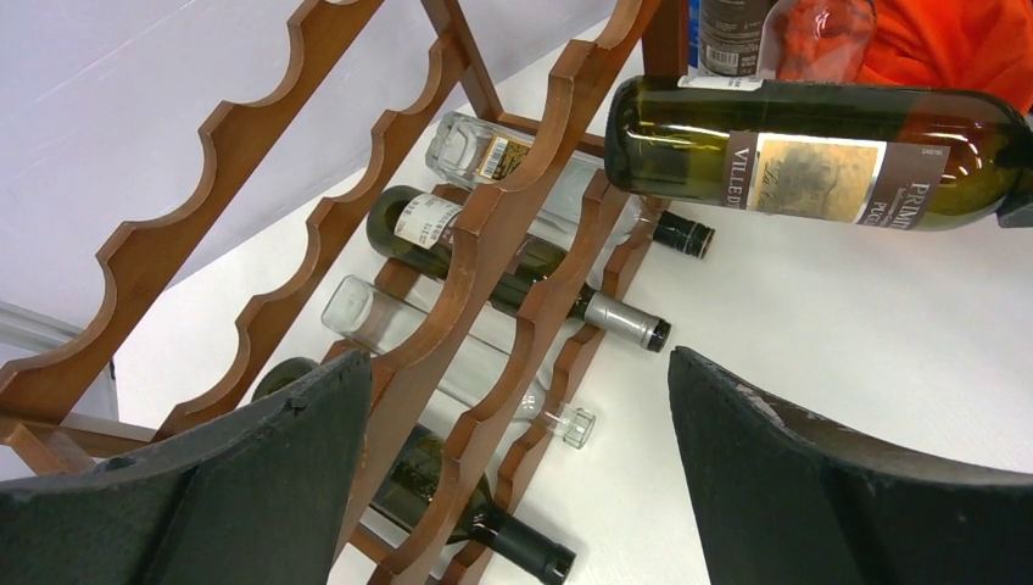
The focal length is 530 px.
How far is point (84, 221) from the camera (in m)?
0.559
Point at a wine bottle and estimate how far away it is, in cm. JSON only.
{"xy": [411, 218], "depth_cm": 47.9}
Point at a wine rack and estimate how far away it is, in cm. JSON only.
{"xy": [44, 380], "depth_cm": 29.2}
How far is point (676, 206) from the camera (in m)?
0.514
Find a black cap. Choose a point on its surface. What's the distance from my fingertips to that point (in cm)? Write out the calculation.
Where the fingertips would meet: pixel (517, 359), depth ≈ 14.9 cm
Black cap: pixel (682, 234), depth ≈ 45.3 cm
Ahead = object depth − fingertip depth = 45.3 − 14.9 = 30.4 cm
Right of the fingertips ≈ 13.8 cm
Down from the fingertips ≈ -7.0 cm
Straight-line distance = √(ahead² + right² + down²) = √(30.4² + 13.8² + (-7.0)²) = 34.1 cm
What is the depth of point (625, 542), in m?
0.404
